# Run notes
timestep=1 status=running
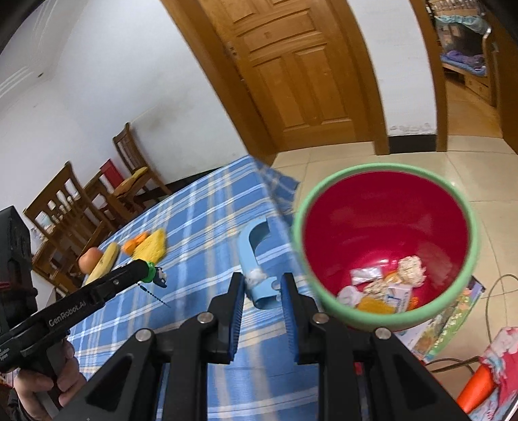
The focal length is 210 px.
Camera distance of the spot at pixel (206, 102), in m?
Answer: roughly 1.29 m
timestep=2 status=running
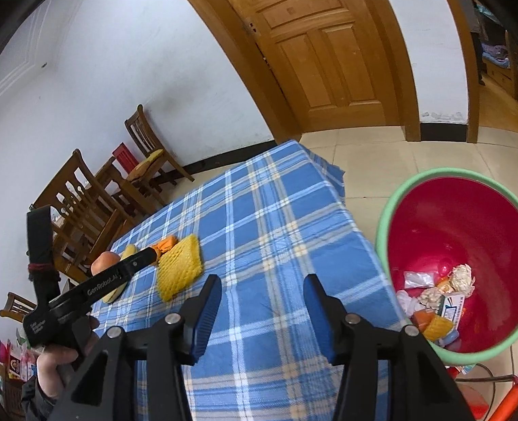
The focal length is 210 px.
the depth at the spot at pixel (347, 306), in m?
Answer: roughly 0.15 m
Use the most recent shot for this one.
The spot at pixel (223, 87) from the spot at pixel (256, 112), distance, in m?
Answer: roughly 0.30 m
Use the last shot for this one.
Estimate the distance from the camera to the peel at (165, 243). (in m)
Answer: roughly 0.31 m
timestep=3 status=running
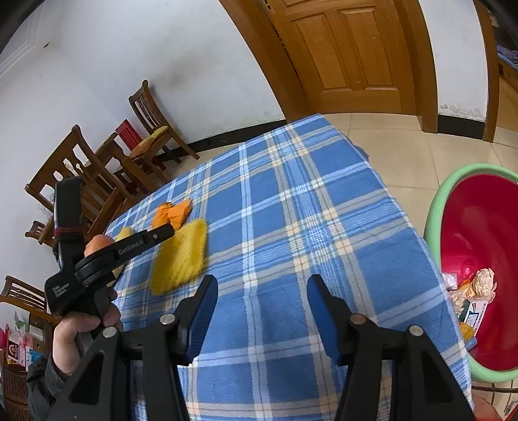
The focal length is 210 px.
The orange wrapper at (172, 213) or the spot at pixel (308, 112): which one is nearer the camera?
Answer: the orange wrapper at (172, 213)
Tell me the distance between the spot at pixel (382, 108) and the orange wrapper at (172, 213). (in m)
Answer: roughly 1.42 m
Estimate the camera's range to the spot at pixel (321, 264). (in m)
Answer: roughly 0.16 m
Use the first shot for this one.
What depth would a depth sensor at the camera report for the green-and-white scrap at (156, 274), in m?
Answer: roughly 0.17 m
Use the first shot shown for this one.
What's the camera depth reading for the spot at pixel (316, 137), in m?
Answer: roughly 1.48 m
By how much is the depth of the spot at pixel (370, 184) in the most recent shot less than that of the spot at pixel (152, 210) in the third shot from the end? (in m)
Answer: 0.31 m
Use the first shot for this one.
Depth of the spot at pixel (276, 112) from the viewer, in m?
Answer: roughly 1.46 m
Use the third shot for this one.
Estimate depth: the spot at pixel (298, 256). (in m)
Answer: roughly 0.17 m
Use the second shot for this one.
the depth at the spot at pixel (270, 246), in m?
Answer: roughly 0.23 m
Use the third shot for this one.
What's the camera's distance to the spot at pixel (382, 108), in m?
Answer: roughly 1.09 m
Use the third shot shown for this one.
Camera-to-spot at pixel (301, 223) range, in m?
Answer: roughly 0.19 m
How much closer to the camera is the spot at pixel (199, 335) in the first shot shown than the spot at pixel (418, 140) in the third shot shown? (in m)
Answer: 0.80 m
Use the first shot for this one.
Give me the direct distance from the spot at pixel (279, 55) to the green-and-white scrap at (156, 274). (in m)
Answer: roughly 1.47 m
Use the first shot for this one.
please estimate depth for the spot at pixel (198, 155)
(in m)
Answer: roughly 1.67 m
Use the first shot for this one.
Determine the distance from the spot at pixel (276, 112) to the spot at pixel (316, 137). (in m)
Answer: roughly 0.35 m
